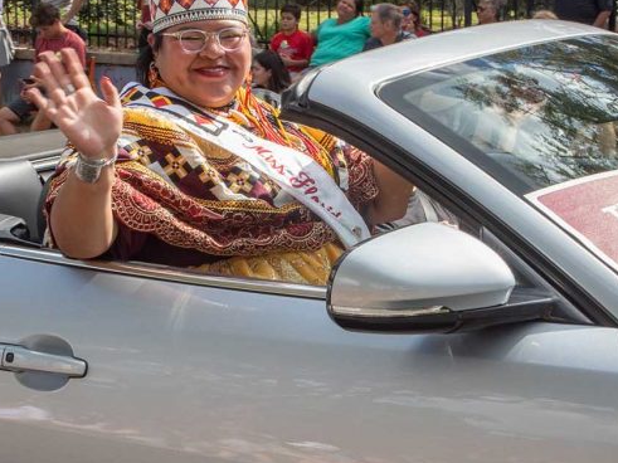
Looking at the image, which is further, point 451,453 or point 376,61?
point 376,61

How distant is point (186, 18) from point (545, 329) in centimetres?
138

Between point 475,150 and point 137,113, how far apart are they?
0.93 meters

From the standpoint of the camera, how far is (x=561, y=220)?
2661mm

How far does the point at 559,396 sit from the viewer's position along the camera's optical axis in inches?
98.1

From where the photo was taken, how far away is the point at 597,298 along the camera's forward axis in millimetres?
2573

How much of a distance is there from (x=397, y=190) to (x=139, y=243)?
2.67 feet

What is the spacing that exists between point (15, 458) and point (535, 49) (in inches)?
54.8

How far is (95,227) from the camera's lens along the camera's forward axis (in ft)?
10.0

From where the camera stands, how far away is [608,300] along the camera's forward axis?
8.41ft

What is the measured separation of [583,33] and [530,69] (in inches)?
16.0

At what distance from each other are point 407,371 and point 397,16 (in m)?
8.23

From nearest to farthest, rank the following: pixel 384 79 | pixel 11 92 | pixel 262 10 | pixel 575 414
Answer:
pixel 575 414 → pixel 384 79 → pixel 11 92 → pixel 262 10

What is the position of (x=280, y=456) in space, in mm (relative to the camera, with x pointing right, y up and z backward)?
(-51, -401, -2715)

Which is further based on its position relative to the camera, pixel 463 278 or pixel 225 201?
pixel 225 201

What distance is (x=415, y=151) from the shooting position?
2800mm

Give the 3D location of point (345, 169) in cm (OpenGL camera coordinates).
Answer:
(9, 15, -372)

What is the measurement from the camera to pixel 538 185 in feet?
9.01

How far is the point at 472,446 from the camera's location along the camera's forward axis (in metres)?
2.54

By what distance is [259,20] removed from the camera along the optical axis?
1753cm

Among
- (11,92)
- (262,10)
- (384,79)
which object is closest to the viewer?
(384,79)

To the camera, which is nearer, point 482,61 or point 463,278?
point 463,278

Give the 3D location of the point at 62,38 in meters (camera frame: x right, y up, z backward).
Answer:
(-1.95, 1.52, -12.15)
